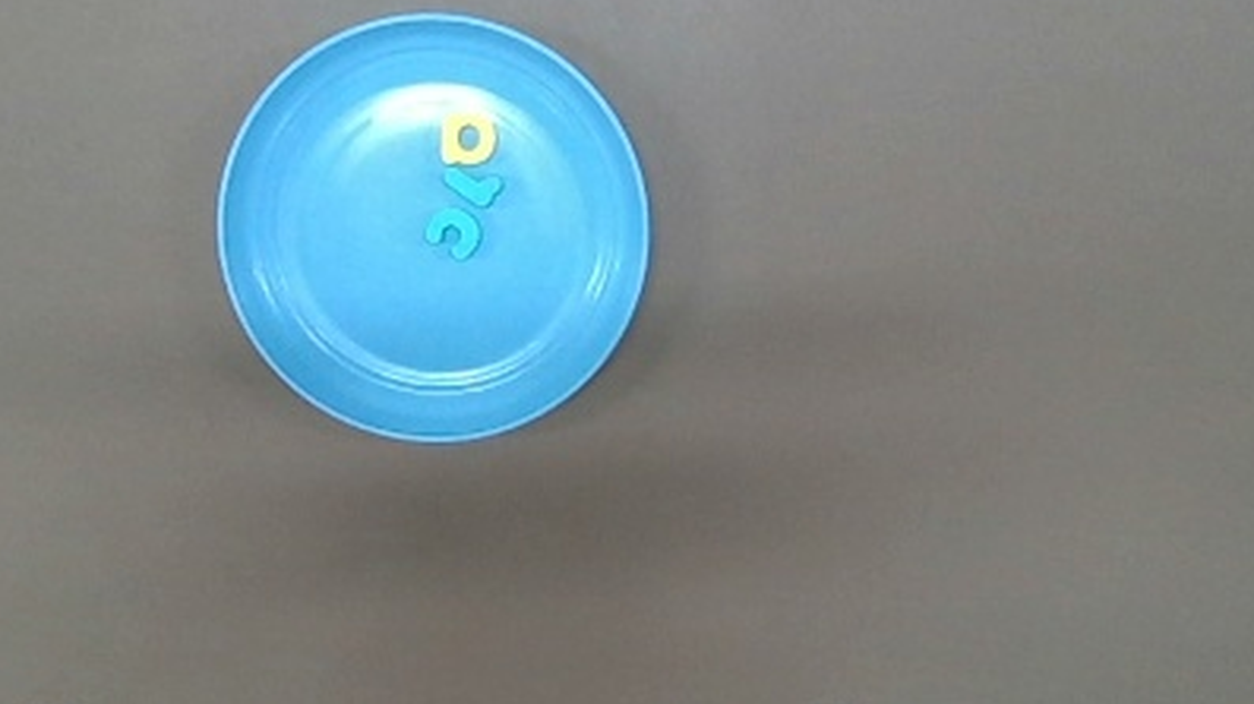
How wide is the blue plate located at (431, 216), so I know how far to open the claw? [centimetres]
Something like 19.8cm.
